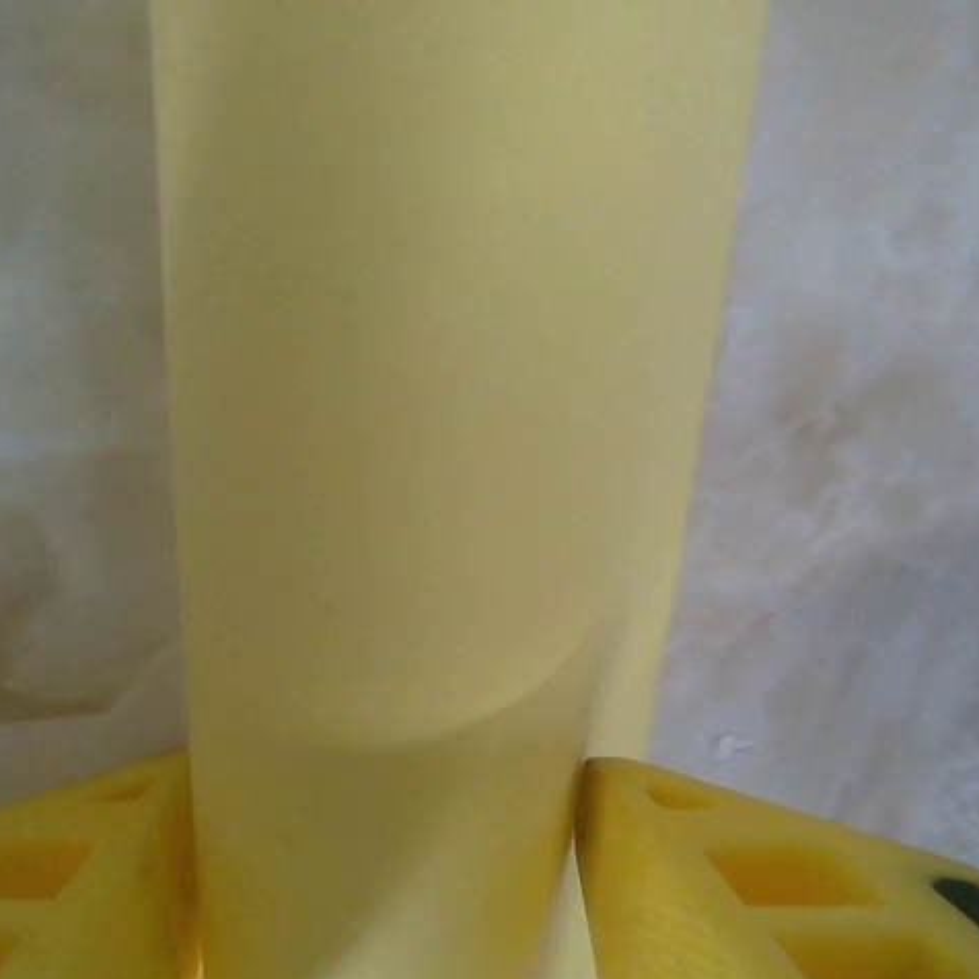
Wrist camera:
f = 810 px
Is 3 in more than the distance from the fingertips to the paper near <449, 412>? Yes.
